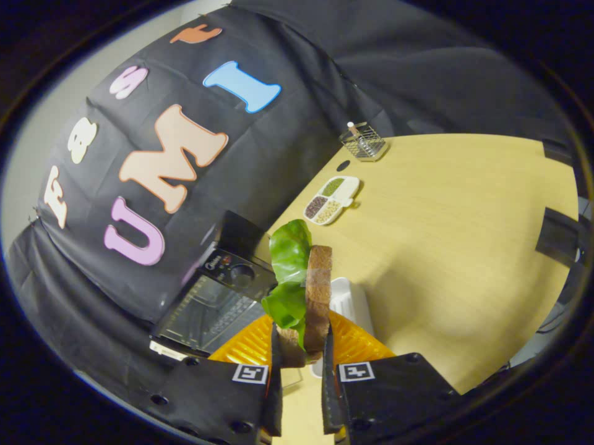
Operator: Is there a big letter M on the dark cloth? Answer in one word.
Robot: Yes
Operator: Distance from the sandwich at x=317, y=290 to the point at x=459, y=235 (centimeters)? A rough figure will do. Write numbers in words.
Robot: Twenty-one centimetres
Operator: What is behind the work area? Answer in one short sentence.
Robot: Dark cloth hangs behind it, with colourful letters attached.
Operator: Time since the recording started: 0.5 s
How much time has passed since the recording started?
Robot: 0.5 s
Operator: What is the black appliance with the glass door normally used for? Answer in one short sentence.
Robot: It is normally used for heating, toasting or baking food.
